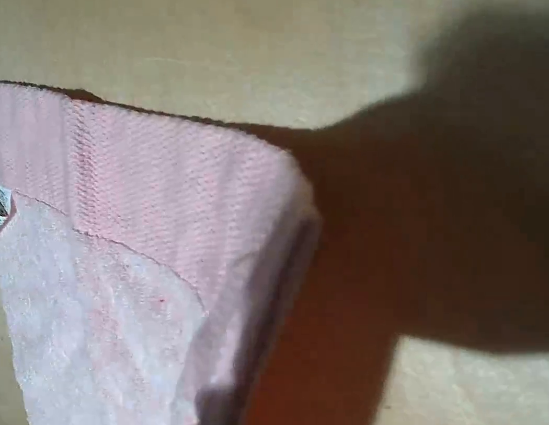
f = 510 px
Tell me the distance between the camera and pixel (x=184, y=24). (Unit: centimetres)
Answer:
16.2 cm
Quick one: depth of pixel (x=336, y=275) (centimetres)?
Answer:
14.6 cm
For my depth test, please say which of pixel (x=384, y=28) and pixel (x=94, y=234) is the farther object.
Answer:
pixel (x=94, y=234)
